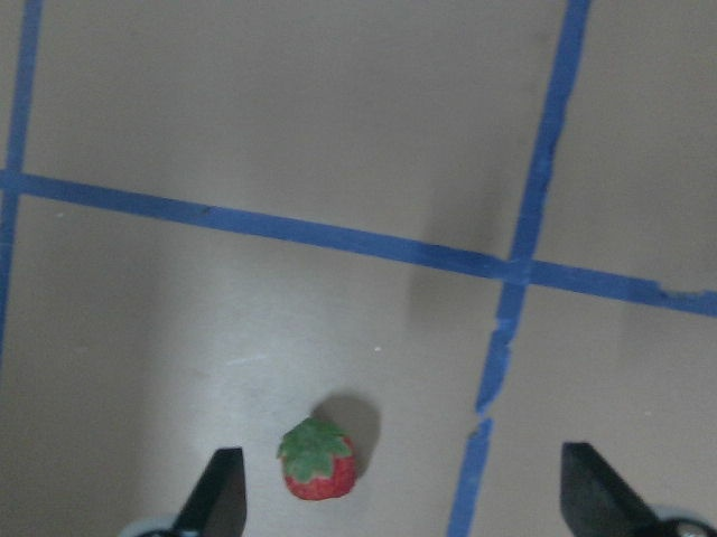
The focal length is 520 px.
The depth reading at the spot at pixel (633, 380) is 8.3 inches.
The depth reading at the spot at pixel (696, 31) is 7.7 inches.
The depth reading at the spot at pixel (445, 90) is 8.3 inches.
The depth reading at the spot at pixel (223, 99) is 9.0 inches.
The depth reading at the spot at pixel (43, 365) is 10.0 inches.
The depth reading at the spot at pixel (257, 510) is 9.6 inches.
